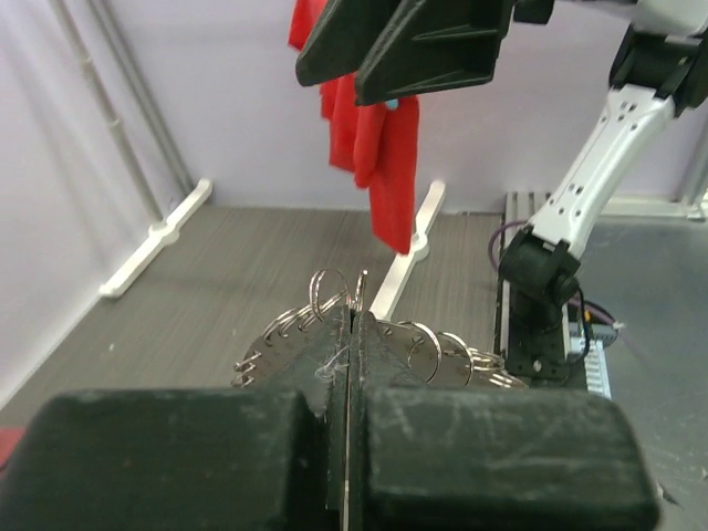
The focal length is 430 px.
- Length of the straight line joining pixel (58, 189) and pixel (214, 262) (centimetres)? A rough figure will do. Say it as you would aloud.
- Twenty-nine centimetres.
- Length of the straight line joining pixel (631, 73) and pixel (269, 276) (centimetres)? A rough figure will do. Say it as you would aloud.
- Fifty-nine centimetres.
- Length of the straight line joining pixel (23, 62) and pixel (120, 319) (centimetres)? A rough figure will do. Say it as you would aloud.
- Forty-three centimetres.
- Distance of pixel (631, 73) from the lens (centimetres)? A rough figure will do. Say it as you would aloud.
- Forty-six centimetres.
- What's the distance to pixel (58, 189) from the camera position (centimetres)? A rough figure will do. Say it as you would aloud.
- Seventy-four centimetres.
- Looking at this photo, what's the depth of pixel (269, 276) (centimetres)? A rough figure will do. Say it as you would aloud.
- Seventy-seven centimetres.
- what depth is pixel (214, 262) at
[centimetres] A rough figure will do. Say it as you would aloud.
- Eighty-three centimetres.
- Pixel (120, 319) — depth (centimetres)? A rough figure will do. Say it as you would aloud.
- Seventy-five centimetres.
